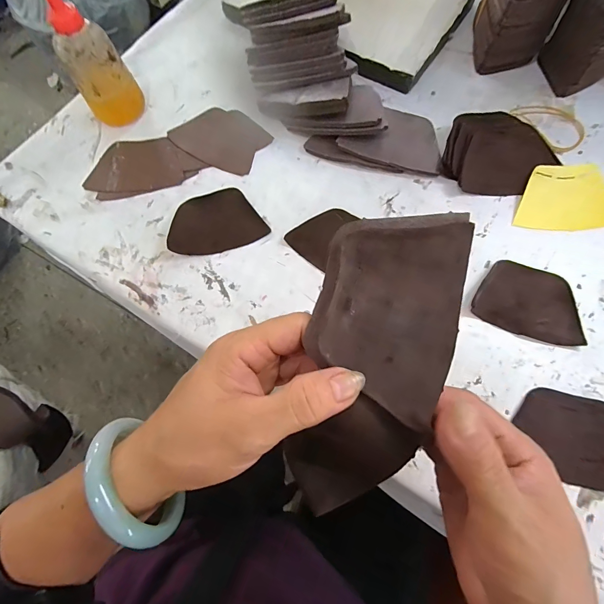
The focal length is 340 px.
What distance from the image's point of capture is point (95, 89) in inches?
15.02

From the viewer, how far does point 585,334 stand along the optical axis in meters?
0.319

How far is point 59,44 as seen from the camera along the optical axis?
349mm

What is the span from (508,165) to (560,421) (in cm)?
26.5

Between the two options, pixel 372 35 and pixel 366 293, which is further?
pixel 372 35

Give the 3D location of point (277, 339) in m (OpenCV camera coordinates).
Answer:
(-0.013, 0.020, 0.175)

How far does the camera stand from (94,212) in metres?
0.393

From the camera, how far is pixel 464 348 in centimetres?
32.3

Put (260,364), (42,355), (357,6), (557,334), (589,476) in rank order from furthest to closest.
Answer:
(42,355)
(357,6)
(557,334)
(589,476)
(260,364)

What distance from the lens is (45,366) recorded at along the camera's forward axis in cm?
106.2

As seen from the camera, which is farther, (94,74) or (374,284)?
(94,74)

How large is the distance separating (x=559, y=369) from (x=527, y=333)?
4.1 centimetres

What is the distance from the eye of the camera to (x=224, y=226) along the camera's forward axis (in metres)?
0.374

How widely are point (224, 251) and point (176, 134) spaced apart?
0.591 ft

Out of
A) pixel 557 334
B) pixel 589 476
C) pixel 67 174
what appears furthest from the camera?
pixel 67 174

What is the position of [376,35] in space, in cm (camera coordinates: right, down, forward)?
(9.6, -34.5, 43.7)

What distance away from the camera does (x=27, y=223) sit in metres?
0.395

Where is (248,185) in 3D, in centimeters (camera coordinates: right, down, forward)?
(-6.3, -13.6, 39.5)

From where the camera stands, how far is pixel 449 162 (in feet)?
1.221

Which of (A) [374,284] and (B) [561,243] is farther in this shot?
(B) [561,243]

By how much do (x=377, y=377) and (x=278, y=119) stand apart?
370 millimetres

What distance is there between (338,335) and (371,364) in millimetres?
22

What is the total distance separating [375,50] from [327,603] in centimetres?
61.4
